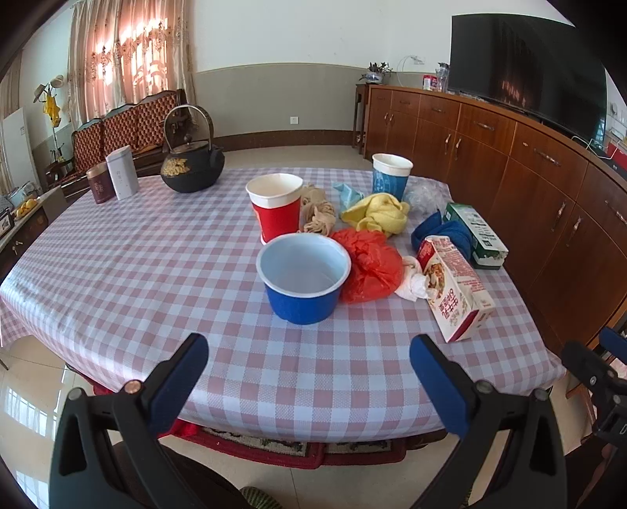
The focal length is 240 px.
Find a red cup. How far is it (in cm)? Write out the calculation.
Position in the image: (277, 221)
Opposite edges: (255, 212), (300, 198)
Apparent size = sqrt((300 - 255)**2 + (212 - 198)**2) = 47 px
True size ~ 5.4 cm
Distance = focal length * true size / apparent size = 240 * 5.4 / 47 = 27.6 cm
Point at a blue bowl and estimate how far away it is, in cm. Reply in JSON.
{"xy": [303, 271], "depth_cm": 26.5}
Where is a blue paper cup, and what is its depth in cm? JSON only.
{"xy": [390, 174], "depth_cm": 34.2}
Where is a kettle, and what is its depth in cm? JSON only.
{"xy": [192, 166], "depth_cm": 40.7}
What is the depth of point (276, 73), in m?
1.859
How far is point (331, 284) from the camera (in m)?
0.254
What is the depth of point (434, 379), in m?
0.076
